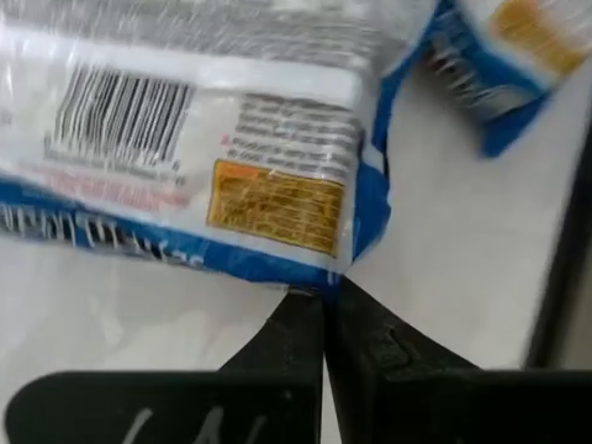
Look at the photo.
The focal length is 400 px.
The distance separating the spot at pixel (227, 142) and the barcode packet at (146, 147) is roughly 2.3cm.
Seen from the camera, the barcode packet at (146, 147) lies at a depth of 10.2cm.
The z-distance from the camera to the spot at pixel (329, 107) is 9.4cm.
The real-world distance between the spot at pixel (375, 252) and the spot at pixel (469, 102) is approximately 6.5cm.
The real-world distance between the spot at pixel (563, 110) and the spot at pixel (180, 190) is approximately 15.9cm.
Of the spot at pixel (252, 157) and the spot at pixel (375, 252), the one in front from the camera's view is the spot at pixel (252, 157).
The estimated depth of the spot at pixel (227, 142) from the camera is 9.8cm.
